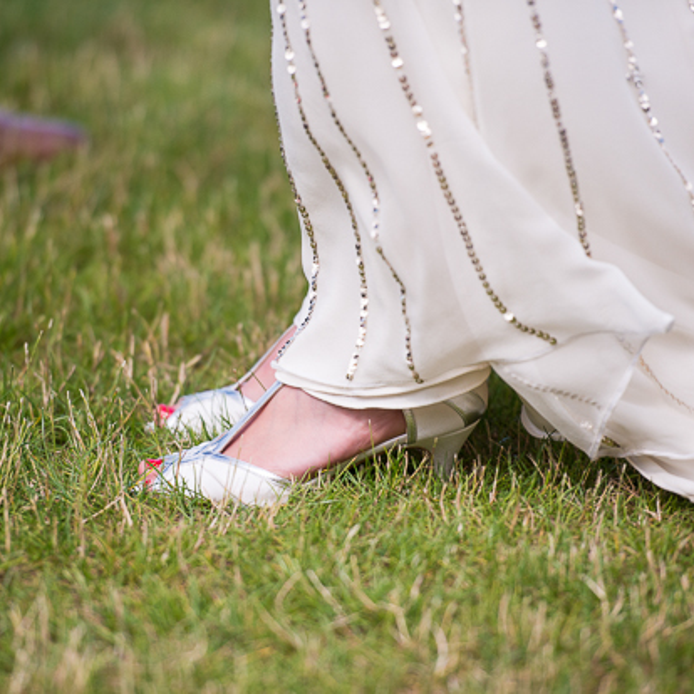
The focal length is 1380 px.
Operator: In the real world, how wide is the silver open-toe sandal seen at <272, 486>? Tell me briefly.
Robot: Roughly 0.076 metres.
Operator: Along its longest axis, how long is the silver open-toe sandal seen at <272, 486>? Tell me briefly.
Robot: It comes to about 0.241 metres.
